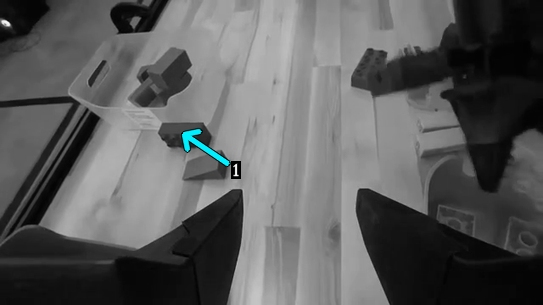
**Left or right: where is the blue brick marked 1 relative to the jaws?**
left

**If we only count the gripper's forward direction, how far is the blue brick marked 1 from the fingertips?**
0.262 metres

